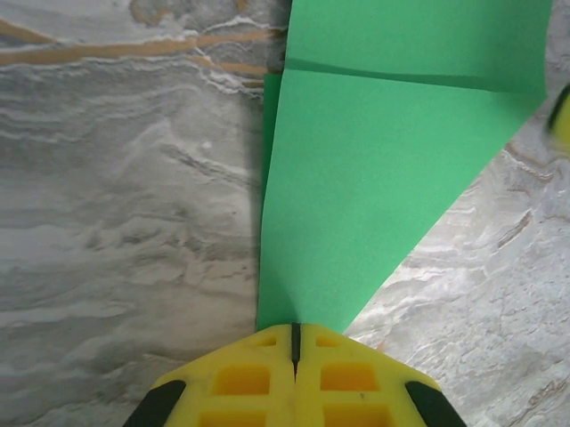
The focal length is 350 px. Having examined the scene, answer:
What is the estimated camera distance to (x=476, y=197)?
12.3 centimetres

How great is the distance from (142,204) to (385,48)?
70 mm

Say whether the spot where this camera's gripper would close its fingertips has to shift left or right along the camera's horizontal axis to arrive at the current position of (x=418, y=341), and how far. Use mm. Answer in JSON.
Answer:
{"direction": "right", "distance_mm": 45}

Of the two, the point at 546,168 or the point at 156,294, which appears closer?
the point at 156,294

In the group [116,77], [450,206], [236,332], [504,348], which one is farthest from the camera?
[504,348]

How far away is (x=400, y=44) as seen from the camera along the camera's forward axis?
0.09 m

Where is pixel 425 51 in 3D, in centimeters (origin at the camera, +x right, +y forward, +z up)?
(3.7, 9.6, 4.5)

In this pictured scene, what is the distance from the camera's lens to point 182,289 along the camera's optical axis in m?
0.08

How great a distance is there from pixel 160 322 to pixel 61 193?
0.03 meters

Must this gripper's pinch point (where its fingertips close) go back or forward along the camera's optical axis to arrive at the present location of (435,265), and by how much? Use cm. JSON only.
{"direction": "forward", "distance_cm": 2.7}

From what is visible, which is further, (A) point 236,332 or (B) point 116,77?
(A) point 236,332

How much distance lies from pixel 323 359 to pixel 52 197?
5.9cm

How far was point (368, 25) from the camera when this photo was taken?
8.4 centimetres

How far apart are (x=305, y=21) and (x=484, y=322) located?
0.450ft

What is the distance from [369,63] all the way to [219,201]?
5.1cm

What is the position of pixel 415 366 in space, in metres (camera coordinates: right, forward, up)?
(0.046, 0.127, -0.056)

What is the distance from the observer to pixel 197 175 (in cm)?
7.2

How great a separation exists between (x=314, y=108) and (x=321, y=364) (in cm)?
5.6

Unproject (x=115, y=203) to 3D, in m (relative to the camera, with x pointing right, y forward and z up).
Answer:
(-0.033, 0.066, 0.002)

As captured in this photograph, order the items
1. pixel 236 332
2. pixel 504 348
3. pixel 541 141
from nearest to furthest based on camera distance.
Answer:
pixel 236 332 < pixel 541 141 < pixel 504 348

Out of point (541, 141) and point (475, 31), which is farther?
point (541, 141)

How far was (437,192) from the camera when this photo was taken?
0.11 metres

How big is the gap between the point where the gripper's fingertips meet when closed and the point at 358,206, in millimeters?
41

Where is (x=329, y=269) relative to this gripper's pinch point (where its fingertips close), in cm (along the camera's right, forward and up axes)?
(0.9, 0.2, 2.0)

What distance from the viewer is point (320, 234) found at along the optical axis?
90mm

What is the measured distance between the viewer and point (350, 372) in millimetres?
71

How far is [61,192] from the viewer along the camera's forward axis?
0.06 meters
